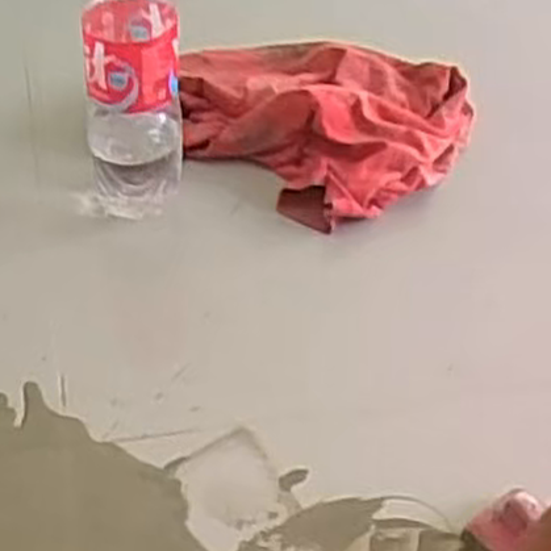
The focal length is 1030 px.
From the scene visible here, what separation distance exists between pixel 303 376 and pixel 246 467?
12.7 centimetres

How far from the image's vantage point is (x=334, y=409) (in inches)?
33.82

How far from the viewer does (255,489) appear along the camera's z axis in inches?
29.80

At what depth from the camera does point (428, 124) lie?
1073mm

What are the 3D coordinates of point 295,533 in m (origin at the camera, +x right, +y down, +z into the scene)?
(0.014, 0.185, 0.731)

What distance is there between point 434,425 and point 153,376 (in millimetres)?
238

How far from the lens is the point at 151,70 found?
2.944 feet

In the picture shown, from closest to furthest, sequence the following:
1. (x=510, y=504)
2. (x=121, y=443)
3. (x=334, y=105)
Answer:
(x=510, y=504) < (x=121, y=443) < (x=334, y=105)

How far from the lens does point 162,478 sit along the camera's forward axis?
762 mm

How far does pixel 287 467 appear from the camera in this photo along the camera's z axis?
2.520ft

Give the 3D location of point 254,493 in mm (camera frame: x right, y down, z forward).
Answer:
(-16, 162, 755)

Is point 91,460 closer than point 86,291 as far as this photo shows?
Yes

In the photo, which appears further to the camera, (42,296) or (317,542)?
(42,296)

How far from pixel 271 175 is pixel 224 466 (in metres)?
0.363

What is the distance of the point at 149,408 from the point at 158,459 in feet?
0.175

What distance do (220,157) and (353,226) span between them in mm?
157

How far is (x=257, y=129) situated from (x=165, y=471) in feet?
1.322

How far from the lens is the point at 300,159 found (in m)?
1.031

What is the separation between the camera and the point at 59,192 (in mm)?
1017

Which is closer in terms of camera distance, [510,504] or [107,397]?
[510,504]

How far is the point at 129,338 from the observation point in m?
0.864

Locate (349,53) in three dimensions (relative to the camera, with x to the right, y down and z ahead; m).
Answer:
(0.076, -0.229, 1.096)

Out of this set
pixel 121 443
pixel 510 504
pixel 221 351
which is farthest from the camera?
pixel 221 351
